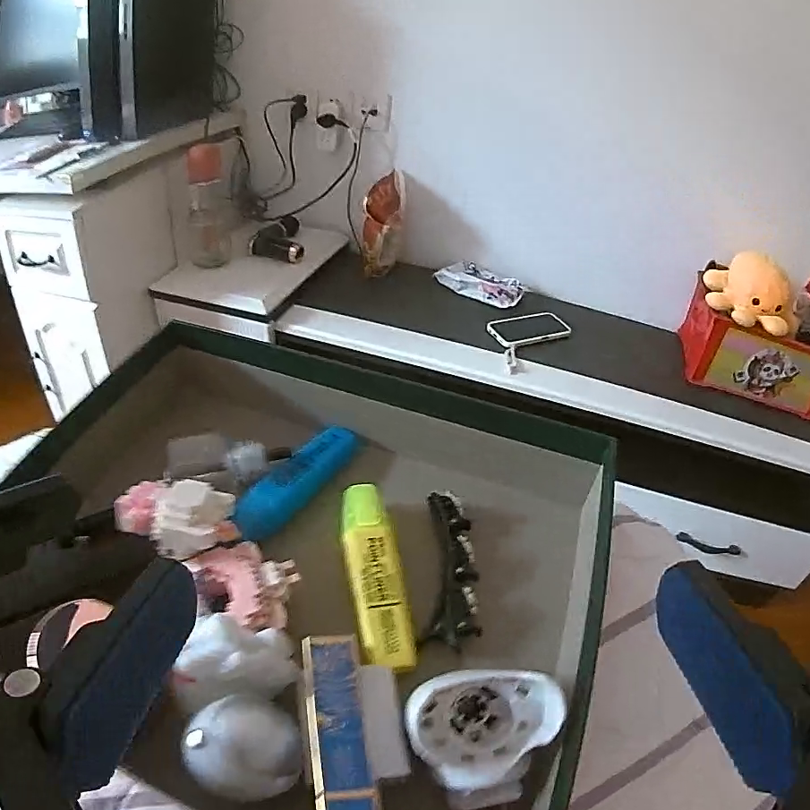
1. Moving the dark green straight-walled box @ x=600, y=558 horizontally to reach the blue marker @ x=295, y=481: right or left?
A. right
B. left
B. left
2. For the dark green straight-walled box @ x=600, y=558 to reach the location of the glossy yellow highlighter @ x=378, y=589, what distances along the camera's left/right, up/down and forward/back are needed?
A. left 9.8 centimeters, down 1.6 centimeters, forward 1.2 centimeters
B. right 9.8 centimeters, down 1.6 centimeters, forward 1.2 centimeters
A. left 9.8 centimeters, down 1.6 centimeters, forward 1.2 centimeters
3. Is the glossy yellow highlighter @ x=378, y=589 too wide relative to a 6 centimeters gripper opening?
A. Yes
B. No
B. No
